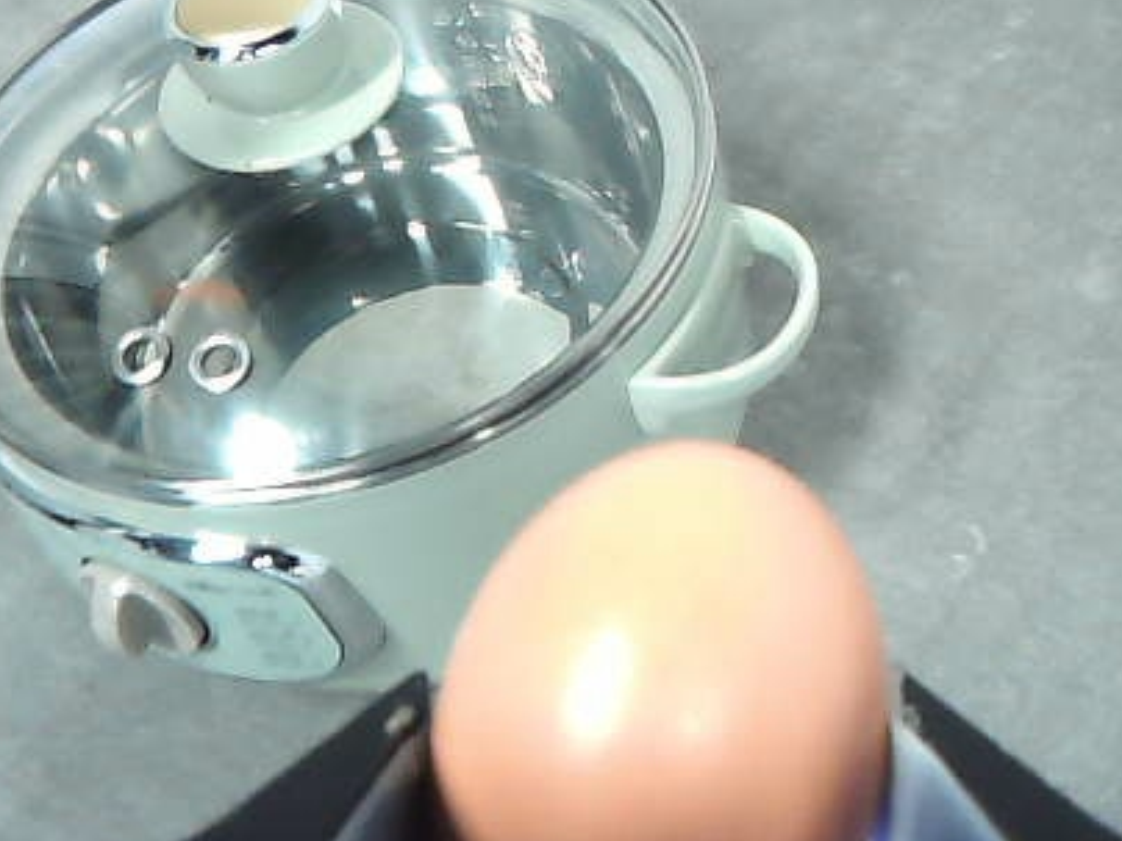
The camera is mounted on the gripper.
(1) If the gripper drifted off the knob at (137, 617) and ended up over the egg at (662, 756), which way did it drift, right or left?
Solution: right
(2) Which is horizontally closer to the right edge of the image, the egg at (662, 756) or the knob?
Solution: the egg
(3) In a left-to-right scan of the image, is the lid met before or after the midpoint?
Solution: before
